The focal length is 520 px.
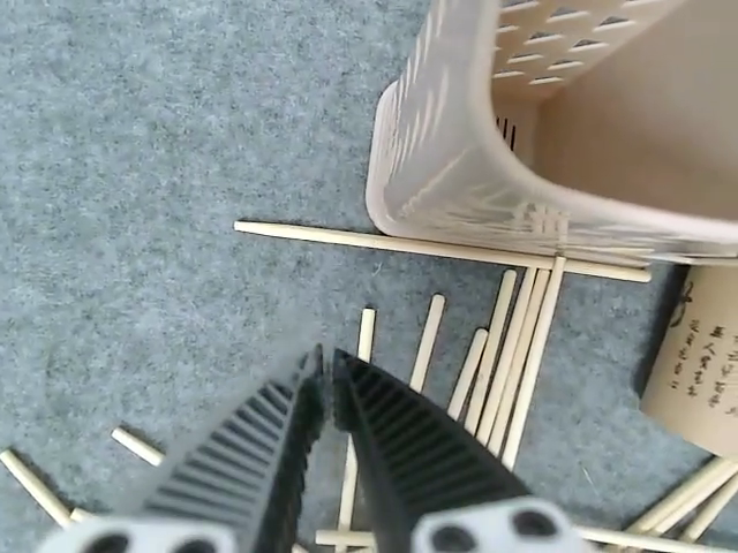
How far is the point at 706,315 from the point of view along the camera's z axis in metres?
0.22

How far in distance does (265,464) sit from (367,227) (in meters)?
0.16

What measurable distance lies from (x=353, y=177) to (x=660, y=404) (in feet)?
0.56

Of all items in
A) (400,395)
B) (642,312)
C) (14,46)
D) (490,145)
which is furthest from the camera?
(642,312)

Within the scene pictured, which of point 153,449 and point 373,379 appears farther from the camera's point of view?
point 153,449

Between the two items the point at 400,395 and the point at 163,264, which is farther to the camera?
the point at 163,264

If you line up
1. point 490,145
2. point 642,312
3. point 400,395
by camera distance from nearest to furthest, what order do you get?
point 490,145 → point 400,395 → point 642,312

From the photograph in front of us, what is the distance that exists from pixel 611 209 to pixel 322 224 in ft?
0.53

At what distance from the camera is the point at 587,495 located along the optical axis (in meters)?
0.25

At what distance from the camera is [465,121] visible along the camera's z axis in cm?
8.1

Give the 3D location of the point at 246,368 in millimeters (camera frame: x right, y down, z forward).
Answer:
(-54, 40, 233)

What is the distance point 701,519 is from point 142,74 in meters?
0.33

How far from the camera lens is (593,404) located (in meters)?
0.25

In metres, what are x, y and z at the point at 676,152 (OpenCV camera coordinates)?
(0.086, -0.035, 0.146)

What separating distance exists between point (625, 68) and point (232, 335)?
0.18 metres

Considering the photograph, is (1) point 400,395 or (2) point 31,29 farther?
(2) point 31,29

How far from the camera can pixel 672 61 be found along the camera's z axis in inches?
5.87

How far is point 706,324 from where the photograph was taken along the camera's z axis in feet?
0.70

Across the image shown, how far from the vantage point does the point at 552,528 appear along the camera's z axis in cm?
7.2

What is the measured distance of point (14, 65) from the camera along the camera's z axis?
21.7cm

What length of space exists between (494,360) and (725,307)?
0.09 meters

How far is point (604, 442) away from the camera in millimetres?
252

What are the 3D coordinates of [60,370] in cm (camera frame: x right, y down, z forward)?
(-13.2, 3.9, 22.4)
